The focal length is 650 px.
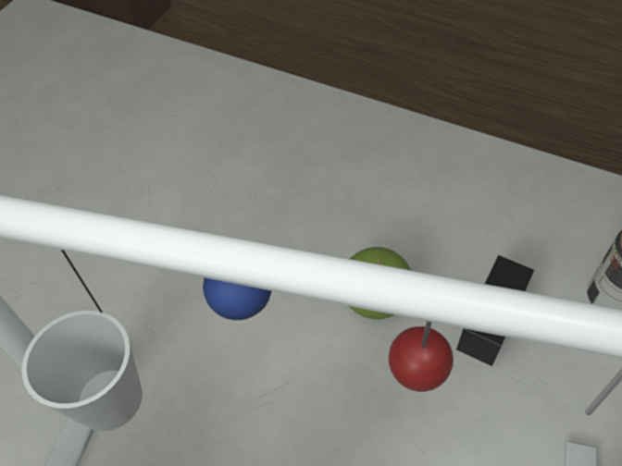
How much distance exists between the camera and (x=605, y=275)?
0.70 m

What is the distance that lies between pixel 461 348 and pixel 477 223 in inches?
7.17

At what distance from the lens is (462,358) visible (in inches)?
28.22

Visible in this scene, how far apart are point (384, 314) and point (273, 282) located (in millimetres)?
387

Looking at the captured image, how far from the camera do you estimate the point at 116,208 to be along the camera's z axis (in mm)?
857

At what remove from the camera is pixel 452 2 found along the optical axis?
7.520 ft

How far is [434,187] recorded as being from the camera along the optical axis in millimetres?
858

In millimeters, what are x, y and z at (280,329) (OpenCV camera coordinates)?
(-34, 110, 746)

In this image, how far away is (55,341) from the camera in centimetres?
46.3

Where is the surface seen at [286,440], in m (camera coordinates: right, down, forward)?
(-0.025, 0.214, 0.673)

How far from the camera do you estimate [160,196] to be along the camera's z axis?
866mm

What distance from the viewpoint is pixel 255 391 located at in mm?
705

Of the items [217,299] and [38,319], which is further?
[38,319]

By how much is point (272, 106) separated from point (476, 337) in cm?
46.4

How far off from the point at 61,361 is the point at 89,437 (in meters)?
0.24

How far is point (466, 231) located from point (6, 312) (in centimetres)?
53.0

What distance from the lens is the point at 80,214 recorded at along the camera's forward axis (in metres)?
0.36

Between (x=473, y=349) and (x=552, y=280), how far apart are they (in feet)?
0.48

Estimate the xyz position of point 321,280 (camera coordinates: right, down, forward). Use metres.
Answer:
(0.005, 0.024, 0.335)
